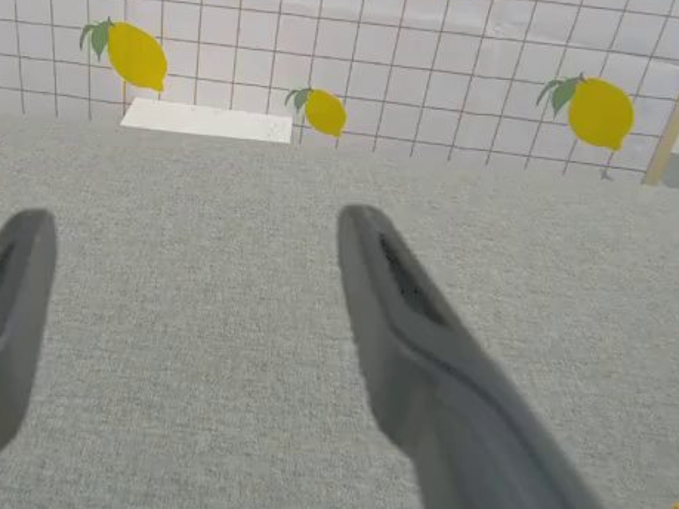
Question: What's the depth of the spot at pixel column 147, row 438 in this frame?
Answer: Approx. 0.243 meters

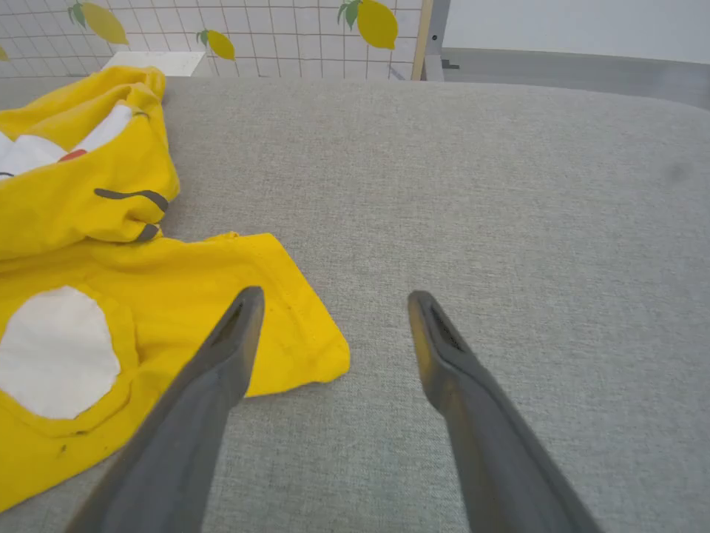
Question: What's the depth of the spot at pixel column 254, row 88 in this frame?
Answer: Approx. 0.319 meters

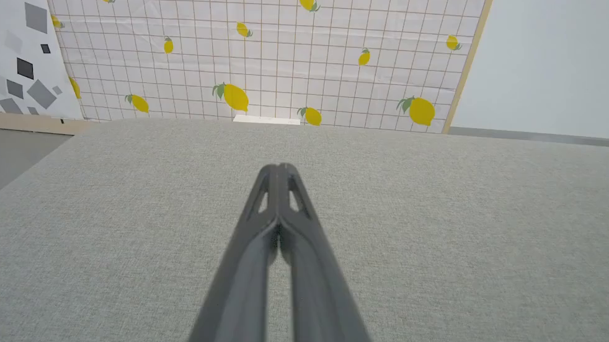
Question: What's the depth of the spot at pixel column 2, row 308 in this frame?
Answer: Approx. 0.192 meters

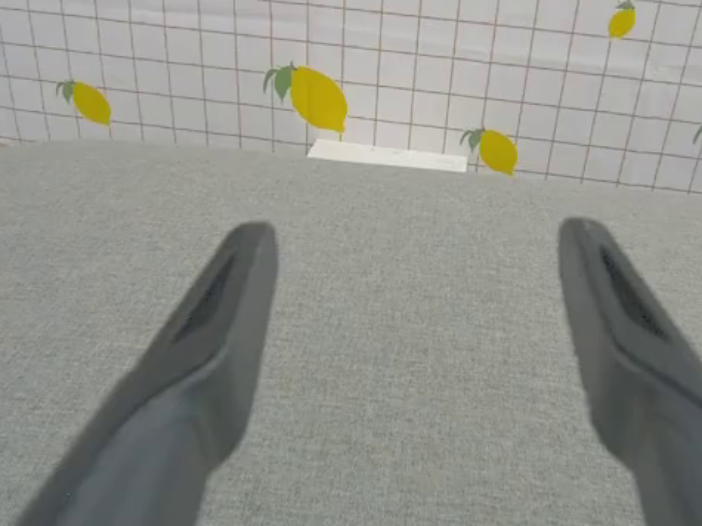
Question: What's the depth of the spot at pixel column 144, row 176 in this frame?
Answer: Approx. 0.455 meters

